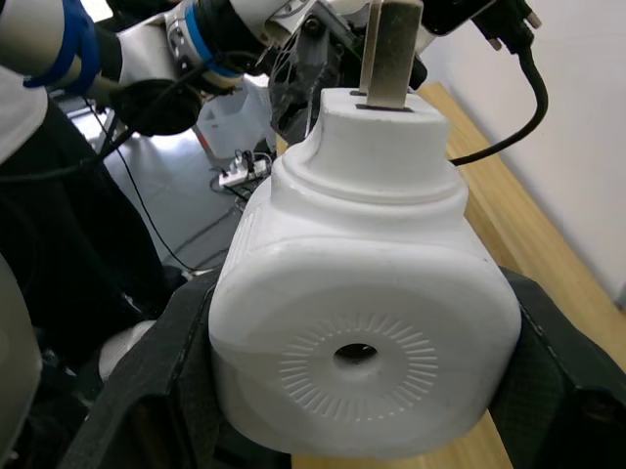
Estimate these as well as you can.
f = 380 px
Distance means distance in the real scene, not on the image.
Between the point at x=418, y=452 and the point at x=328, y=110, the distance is 7.3cm.
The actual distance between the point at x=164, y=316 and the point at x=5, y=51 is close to 26.7cm.
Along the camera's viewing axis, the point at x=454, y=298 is 6.2cm out.
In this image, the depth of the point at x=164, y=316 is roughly 7.2cm.
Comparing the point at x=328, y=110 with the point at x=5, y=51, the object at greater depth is the point at x=5, y=51.
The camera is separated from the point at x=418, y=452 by 8.2cm.
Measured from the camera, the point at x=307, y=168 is 6.9cm away.
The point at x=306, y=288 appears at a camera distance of 6.1cm.
